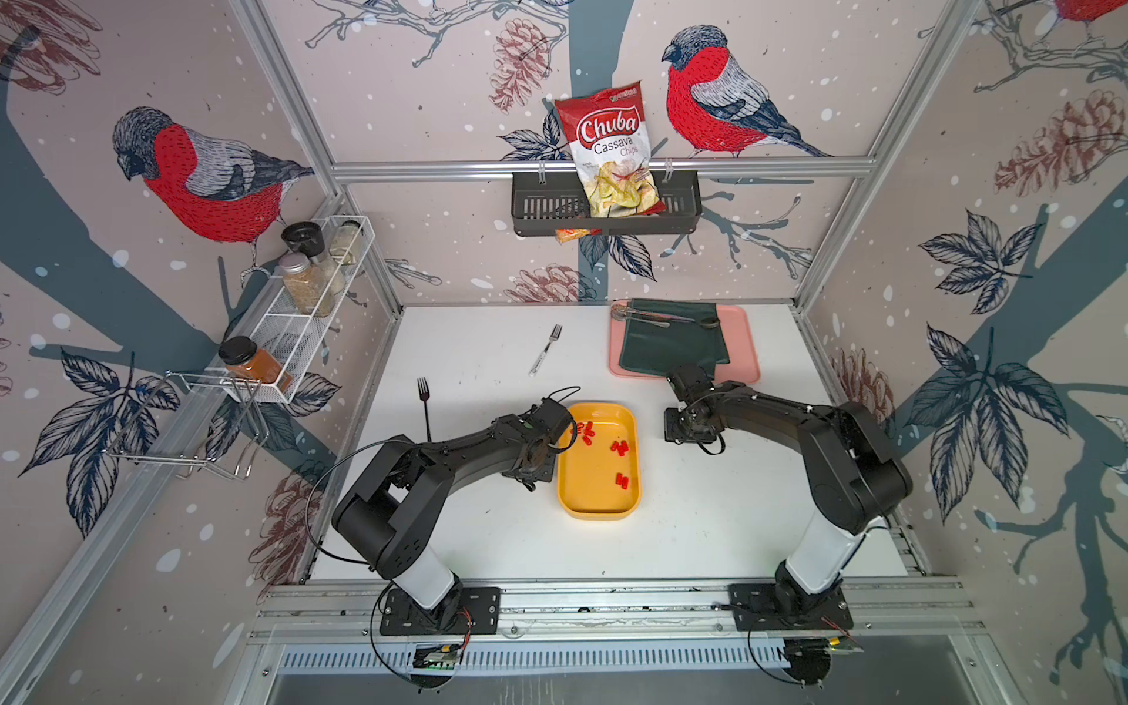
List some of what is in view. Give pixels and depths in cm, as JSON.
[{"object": "dark green cloth napkin", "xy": [648, 347], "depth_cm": 112.8}, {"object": "silver fork", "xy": [559, 329], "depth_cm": 116.2}, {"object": "white wire spice rack", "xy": [303, 304], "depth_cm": 75.0}, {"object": "yellow plastic storage box", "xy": [600, 476], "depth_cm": 89.7}]
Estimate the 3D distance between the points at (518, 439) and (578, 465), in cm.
32.0
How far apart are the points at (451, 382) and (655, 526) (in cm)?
58.4
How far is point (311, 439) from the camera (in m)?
0.90
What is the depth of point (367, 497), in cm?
46.9
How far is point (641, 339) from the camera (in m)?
1.15
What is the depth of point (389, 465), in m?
0.48
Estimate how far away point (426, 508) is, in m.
0.45
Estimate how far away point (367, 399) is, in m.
1.10
